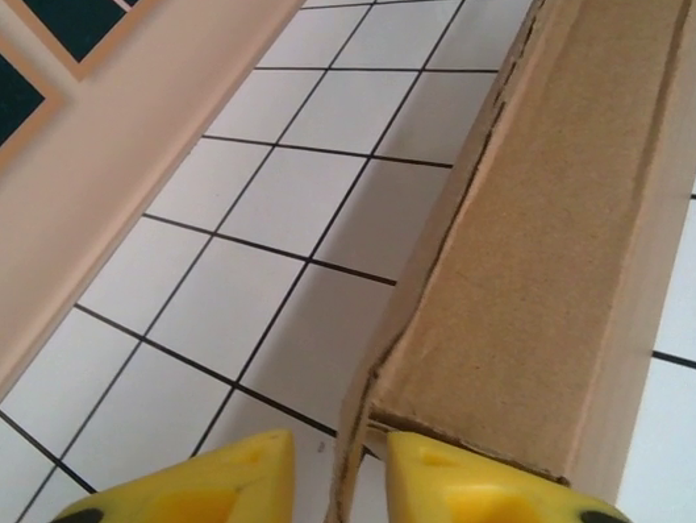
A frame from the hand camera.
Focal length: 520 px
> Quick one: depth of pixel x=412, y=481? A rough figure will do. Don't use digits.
Seven centimetres.
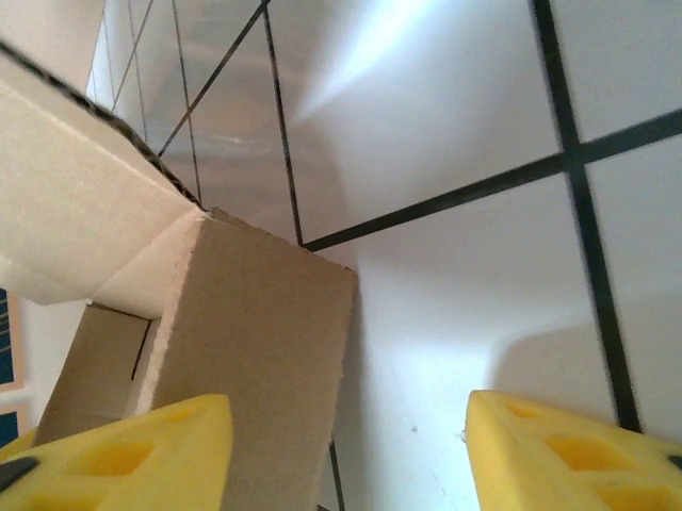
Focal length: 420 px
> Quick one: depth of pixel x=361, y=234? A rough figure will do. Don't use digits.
Thirteen centimetres.
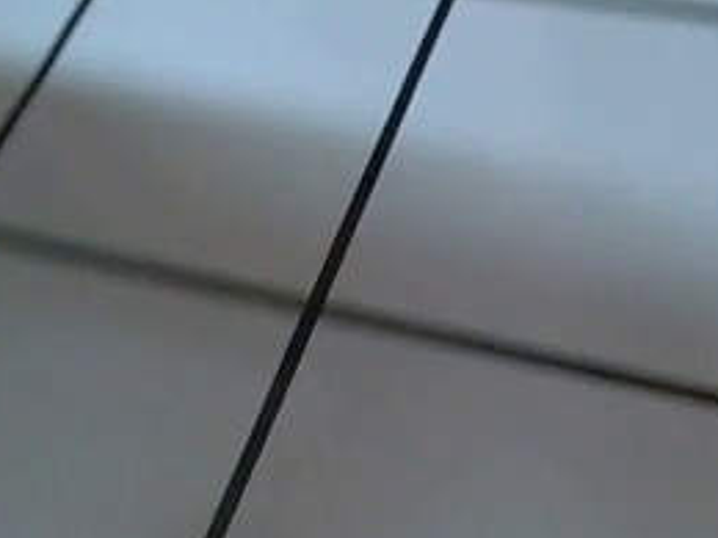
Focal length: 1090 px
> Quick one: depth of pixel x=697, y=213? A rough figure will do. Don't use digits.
Twenty-three centimetres.
